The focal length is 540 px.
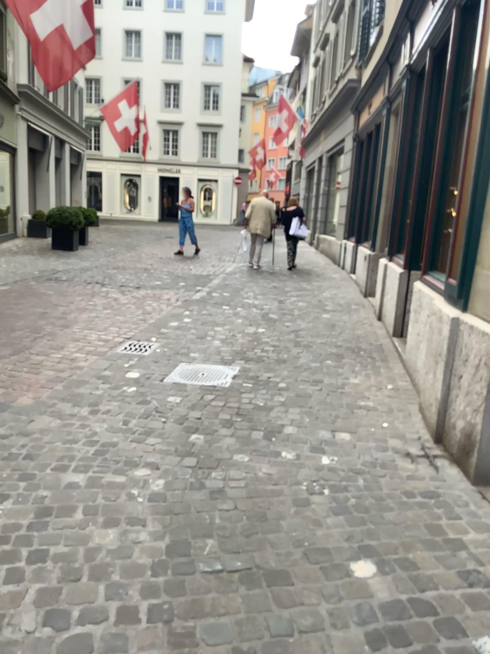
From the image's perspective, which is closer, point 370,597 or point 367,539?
point 370,597

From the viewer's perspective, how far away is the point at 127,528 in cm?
224

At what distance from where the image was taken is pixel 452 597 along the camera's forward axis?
1.90 meters

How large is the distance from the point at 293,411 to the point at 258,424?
344 mm

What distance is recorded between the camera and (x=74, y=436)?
10.1 ft

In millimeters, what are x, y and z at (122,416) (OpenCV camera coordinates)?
(-766, 608, 3383)

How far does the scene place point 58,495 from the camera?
2.47 meters

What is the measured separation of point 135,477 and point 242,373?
184 cm

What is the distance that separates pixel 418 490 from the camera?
8.68 feet

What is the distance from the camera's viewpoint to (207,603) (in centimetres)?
186

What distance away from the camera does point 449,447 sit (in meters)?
3.06

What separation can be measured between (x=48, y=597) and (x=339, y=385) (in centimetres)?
273

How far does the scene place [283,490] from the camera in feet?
8.53

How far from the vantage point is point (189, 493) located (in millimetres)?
2527

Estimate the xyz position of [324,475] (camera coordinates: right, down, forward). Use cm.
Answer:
(41, 80, 277)

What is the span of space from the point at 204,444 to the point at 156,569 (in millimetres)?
1081

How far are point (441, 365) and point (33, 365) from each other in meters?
3.04

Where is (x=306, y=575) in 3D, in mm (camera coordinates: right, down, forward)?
(233, 952, 2006)

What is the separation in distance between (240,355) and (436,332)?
2038 millimetres
